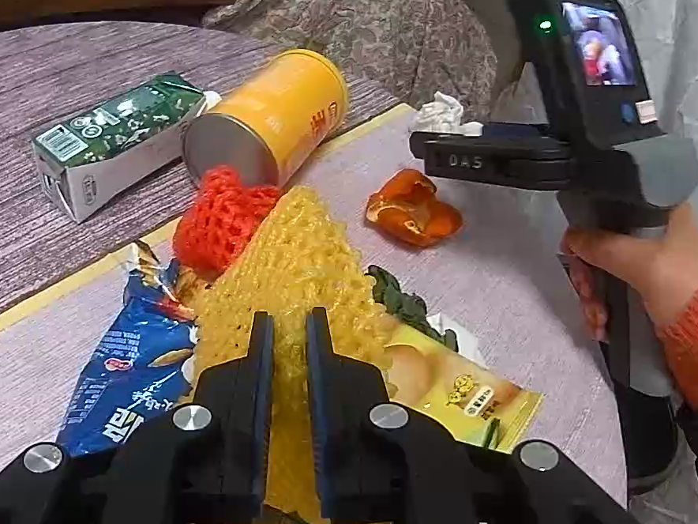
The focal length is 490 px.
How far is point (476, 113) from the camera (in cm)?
97.4
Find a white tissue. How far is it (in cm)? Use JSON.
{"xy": [440, 114], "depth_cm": 35.9}
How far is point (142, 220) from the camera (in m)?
0.288
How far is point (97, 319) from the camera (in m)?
0.230
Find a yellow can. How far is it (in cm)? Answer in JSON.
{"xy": [264, 129], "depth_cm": 26.7}
